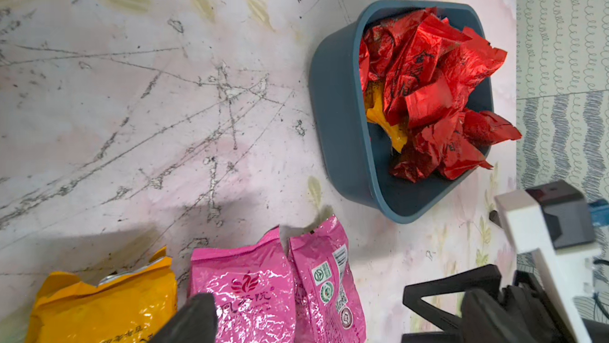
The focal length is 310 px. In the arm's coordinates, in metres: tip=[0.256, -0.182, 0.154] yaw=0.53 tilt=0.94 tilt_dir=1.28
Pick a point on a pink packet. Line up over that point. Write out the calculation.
Pink packet: at (330, 320)
Spot straight below the gripper: (199, 248)
Gap right in the picture ≈ 0.102 m
Gap up in the picture ≈ -0.067 m
Picture right, in the arm's axes = (cos(yaw), sin(yaw)) = (cos(0.53), sin(0.53)) = (0.863, 0.506)
Picture up, in the arm's axes = (-sin(yaw), cos(yaw)) = (-0.506, 0.863)
Move = gap right × picture right + gap up × picture up = 0.102 × (0.863, 0.506) + (-0.067) × (-0.506, 0.863) = (0.122, -0.006) m
Target = tip + move = (0.256, -0.182) + (0.122, -0.006) = (0.378, -0.188) m
Distance to move = √(0.122² + (-0.006)²) = 0.122 m
Lined up to begin with (within 0.02 m)? 0.122 ≥ 0.02, so no
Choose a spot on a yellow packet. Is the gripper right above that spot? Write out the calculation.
Yellow packet: at (91, 324)
Spot straight below the gripper: (199, 248)
Gap right in the picture ≈ -0.047 m
Gap up in the picture ≈ -0.021 m
Picture right, in the arm's axes = (cos(yaw), sin(yaw)) = (cos(0.53), sin(0.53)) = (0.863, 0.506)
Picture up, in the arm's axes = (-sin(yaw), cos(yaw)) = (-0.506, 0.863)
Move = gap right × picture right + gap up × picture up = -0.047 × (0.863, 0.506) + (-0.021) × (-0.506, 0.863) = (-0.030, -0.042) m
Target = tip + move = (0.256, -0.182) + (-0.030, -0.042) = (0.226, -0.224) m
Distance to move = √((-0.030)² + (-0.042)²) = 0.052 m
Lined up (within 0.02 m)? 0.052 ≥ 0.02, so no
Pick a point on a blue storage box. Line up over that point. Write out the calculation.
Blue storage box: at (355, 142)
Spot straight below the gripper: (199, 248)
Gap right in the picture ≈ 0.095 m
Gap up in the picture ≈ 0.060 m
Picture right, in the arm's axes = (cos(yaw), sin(yaw)) = (cos(0.53), sin(0.53)) = (0.863, 0.506)
Picture up, in the arm's axes = (-sin(yaw), cos(yaw)) = (-0.506, 0.863)
Move = gap right × picture right + gap up × picture up = 0.095 × (0.863, 0.506) + 0.060 × (-0.506, 0.863) = (0.052, 0.100) m
Target = tip + move = (0.256, -0.182) + (0.052, 0.100) = (0.308, -0.082) m
Distance to move = √(0.052² + 0.100²) = 0.113 m
Lined up to begin with (within 0.02 m)? 0.113 ≥ 0.02, so no
